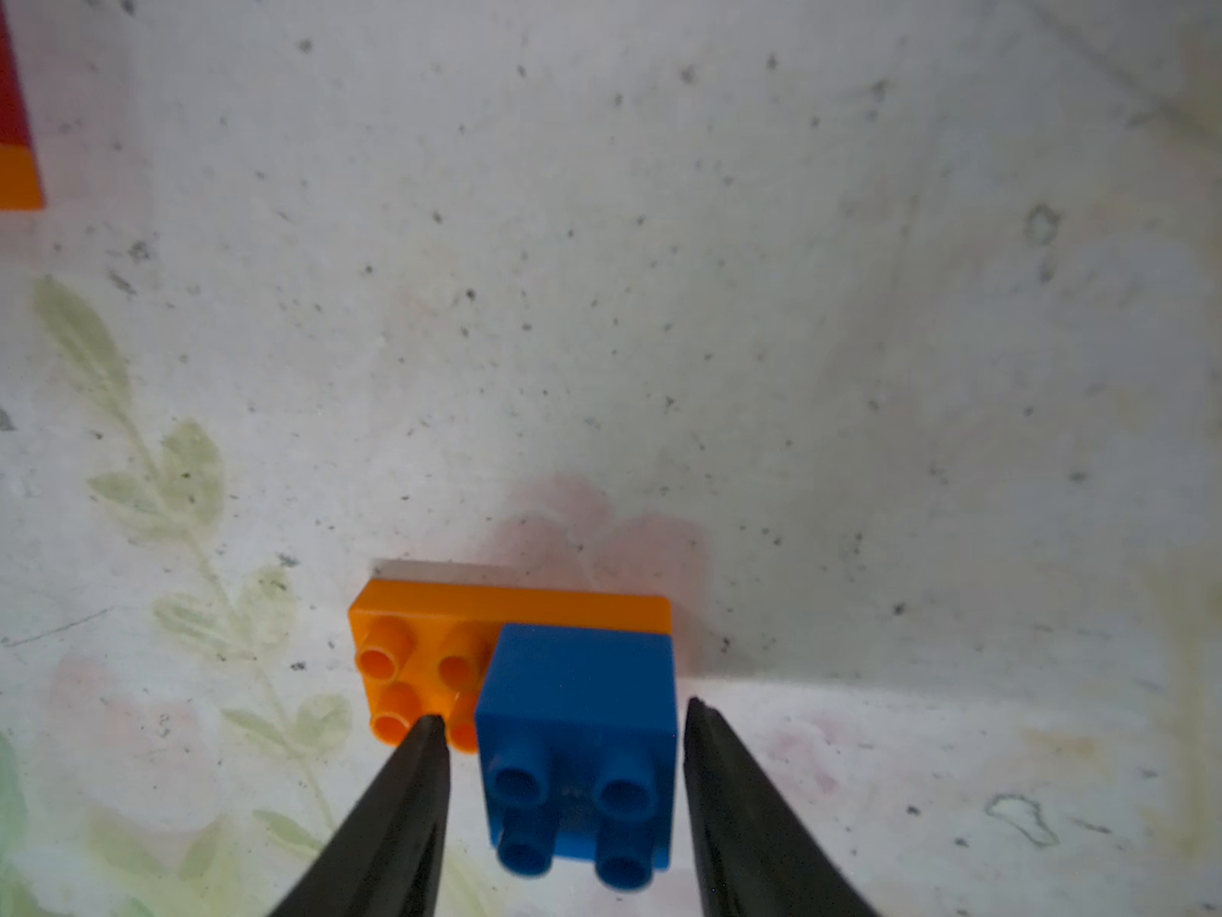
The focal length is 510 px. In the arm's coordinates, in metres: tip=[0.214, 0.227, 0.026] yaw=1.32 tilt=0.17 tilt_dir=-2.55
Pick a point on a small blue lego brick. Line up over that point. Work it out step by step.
Small blue lego brick: at (577, 704)
Spot straight below the gripper: (565, 741)
Error right in the picture ~ 0.003 m
Error up in the picture ~ 0.014 m
Picture right, in the arm's axes = (cos(yaw), sin(yaw)) = (cos(1.32), sin(1.32)) = (0.248, 0.969)
Picture up, in the arm's axes = (-sin(yaw), cos(yaw)) = (-0.969, 0.248)
Move = error right * picture right + error up * picture up = 0.003 * (0.248, 0.969) + 0.014 * (-0.969, 0.248) = (-0.013, 0.006) m
Goal = tip + move = (0.214, 0.227) + (-0.013, 0.006) = (0.201, 0.233) m
Length of the move = sqrt((-0.013)**2 + 0.006**2) = 0.014 m
Lined up already (within 0.02 m)? 0.014 < 0.02, so yes
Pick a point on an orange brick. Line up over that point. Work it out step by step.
Orange brick: at (424, 628)
Spot straight below the gripper: (565, 741)
Error right in the picture ~ -0.029 m
Error up in the picture ~ 0.014 m
Picture right, in the arm's axes = (cos(yaw), sin(yaw)) = (cos(1.32), sin(1.32)) = (0.248, 0.969)
Picture up, in the arm's axes = (-sin(yaw), cos(yaw)) = (-0.969, 0.248)
Move = error right * picture right + error up * picture up = -0.029 * (0.248, 0.969) + 0.014 * (-0.969, 0.248) = (-0.021, -0.025) m
Goal = tip + move = (0.214, 0.227) + (-0.021, -0.025) = (0.193, 0.202) m
Length of the move = sqrt((-0.021)**2 + (-0.025)**2) = 0.033 m
Lined up already (within 0.02 m)? 0.033 >= 0.02, so no
